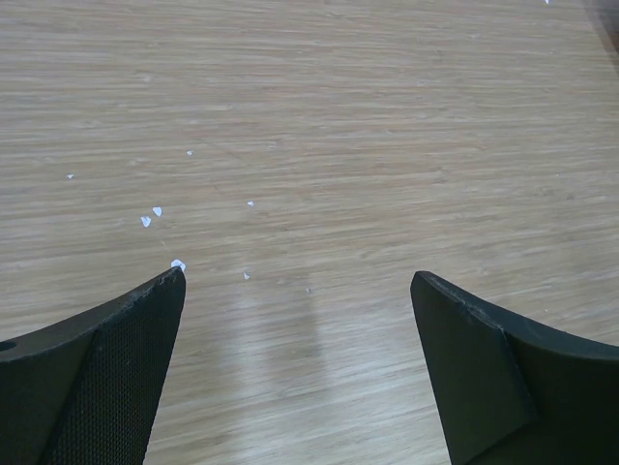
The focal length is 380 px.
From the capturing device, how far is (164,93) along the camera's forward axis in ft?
0.965

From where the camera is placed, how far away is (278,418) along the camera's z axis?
241mm

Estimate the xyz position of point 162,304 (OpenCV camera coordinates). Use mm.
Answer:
(-49, 23, 126)

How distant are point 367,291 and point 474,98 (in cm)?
23.4

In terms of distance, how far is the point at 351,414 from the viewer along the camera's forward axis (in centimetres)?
25.3

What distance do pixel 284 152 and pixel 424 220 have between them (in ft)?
0.418

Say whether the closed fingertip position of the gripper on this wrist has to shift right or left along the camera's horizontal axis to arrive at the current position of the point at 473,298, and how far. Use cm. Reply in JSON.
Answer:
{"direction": "right", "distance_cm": 5.2}

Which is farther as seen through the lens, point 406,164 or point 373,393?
point 406,164

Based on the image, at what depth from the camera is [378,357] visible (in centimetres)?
27.0

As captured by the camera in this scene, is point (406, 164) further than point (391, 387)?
Yes

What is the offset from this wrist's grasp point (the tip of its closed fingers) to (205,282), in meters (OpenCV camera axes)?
(-0.068, 0.014, 0.107)

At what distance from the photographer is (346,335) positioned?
0.269 m

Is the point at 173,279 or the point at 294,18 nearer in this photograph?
the point at 173,279

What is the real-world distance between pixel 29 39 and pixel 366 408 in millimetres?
362

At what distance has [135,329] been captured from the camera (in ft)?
0.348

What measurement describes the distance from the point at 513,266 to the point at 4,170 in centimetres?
39.0

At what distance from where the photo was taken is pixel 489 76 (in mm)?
391

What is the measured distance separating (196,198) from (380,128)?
0.170 metres

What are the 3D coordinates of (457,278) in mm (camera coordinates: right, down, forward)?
(119, 35, 306)

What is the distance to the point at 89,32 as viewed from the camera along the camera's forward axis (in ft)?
0.967

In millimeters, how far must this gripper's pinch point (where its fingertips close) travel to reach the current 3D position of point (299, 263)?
128

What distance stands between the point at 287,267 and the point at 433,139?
18.4cm

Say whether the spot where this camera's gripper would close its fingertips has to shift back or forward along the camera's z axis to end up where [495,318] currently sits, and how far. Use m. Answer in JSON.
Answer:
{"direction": "back", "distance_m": 0.052}

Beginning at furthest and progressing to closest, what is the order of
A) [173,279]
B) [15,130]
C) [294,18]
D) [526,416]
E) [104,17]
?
[294,18] → [104,17] → [15,130] → [173,279] → [526,416]

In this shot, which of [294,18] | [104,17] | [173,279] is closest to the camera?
[173,279]

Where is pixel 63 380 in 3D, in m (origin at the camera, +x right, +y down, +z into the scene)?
(-0.049, 0.029, 0.074)

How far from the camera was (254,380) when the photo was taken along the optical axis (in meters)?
0.245
